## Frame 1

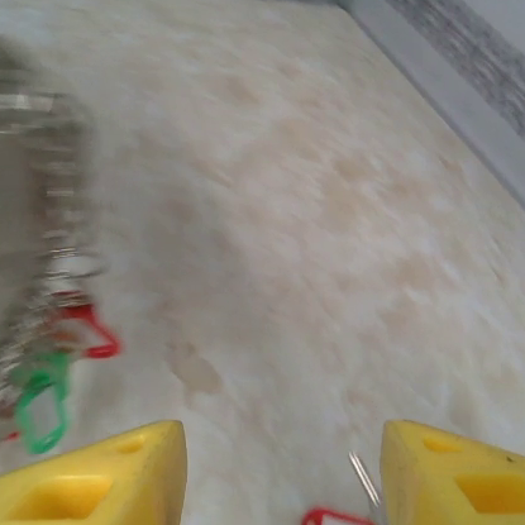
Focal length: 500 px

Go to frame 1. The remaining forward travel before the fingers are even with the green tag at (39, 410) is 6 inches.
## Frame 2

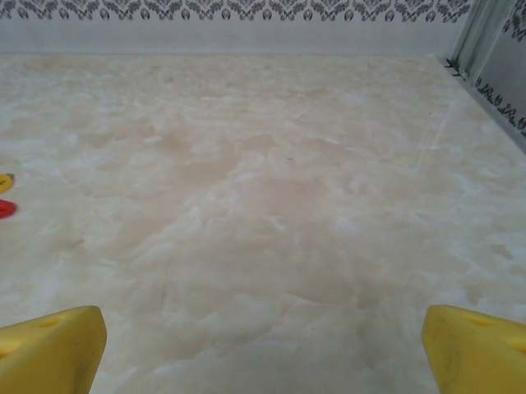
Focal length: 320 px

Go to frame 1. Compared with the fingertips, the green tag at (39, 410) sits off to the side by 5 inches to the left.
